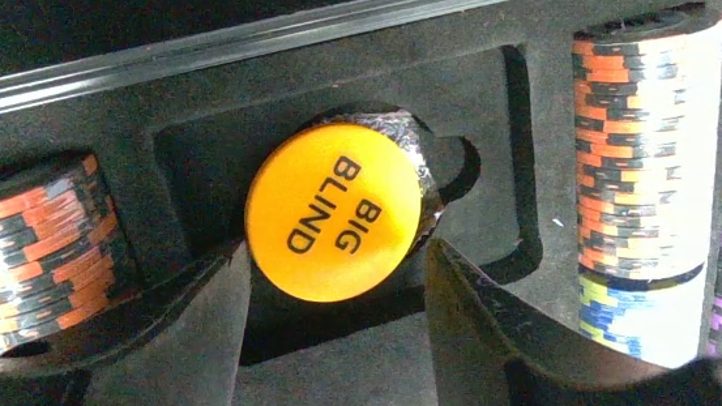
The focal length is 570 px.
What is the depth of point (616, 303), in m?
0.161
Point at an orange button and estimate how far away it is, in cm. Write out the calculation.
Location: (336, 201)
Edges: (333, 124), (333, 300)
Size in pixels = 300 - 124 = 176 px
True size ≈ 4.6 cm
Distance = focal length * true size / size in pixels = 570 * 4.6 / 176 = 14.9 cm
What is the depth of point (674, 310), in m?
0.158
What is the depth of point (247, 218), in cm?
13.7
